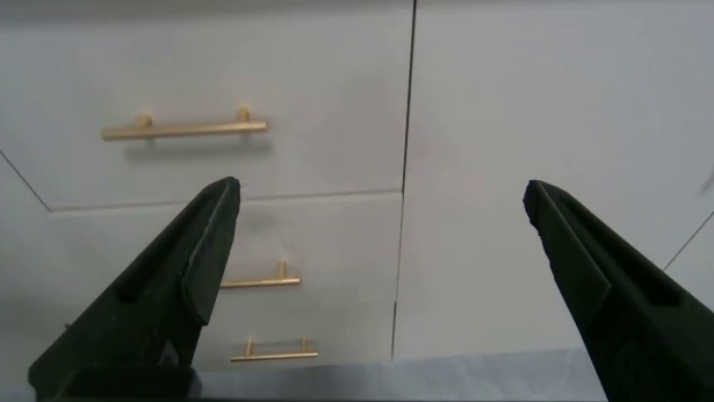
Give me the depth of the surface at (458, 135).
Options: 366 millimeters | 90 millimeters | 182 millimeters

366 millimeters

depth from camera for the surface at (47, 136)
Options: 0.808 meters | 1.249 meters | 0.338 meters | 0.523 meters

0.338 meters

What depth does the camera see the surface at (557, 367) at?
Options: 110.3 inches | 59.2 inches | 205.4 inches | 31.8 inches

31.8 inches

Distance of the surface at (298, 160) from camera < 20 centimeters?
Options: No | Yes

No

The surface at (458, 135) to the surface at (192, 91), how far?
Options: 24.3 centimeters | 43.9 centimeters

24.3 centimeters

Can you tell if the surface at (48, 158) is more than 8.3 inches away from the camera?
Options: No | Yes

Yes

